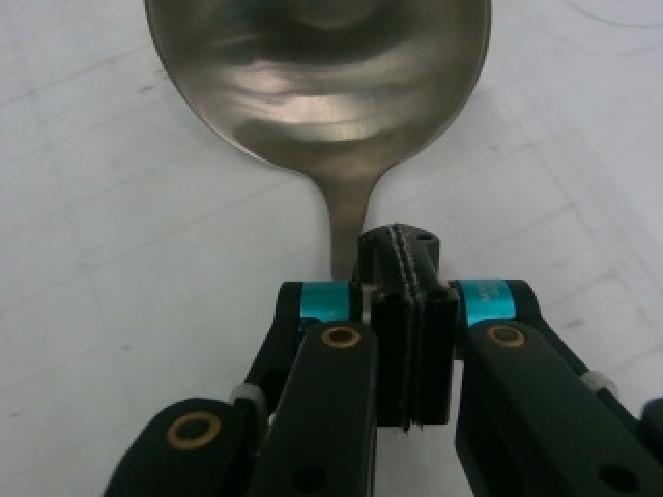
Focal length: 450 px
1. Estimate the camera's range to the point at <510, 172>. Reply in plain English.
116 mm or so.
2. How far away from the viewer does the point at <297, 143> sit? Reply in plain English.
Looks like 103 mm.
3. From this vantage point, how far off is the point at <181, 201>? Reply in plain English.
It's about 119 mm away.
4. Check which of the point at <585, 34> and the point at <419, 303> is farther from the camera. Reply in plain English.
Probably the point at <585, 34>.
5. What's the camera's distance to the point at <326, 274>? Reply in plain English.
Roughly 102 mm from the viewpoint.
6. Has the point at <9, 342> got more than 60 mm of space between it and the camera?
Yes
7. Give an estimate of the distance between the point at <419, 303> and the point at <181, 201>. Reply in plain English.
It comes to 75 mm.
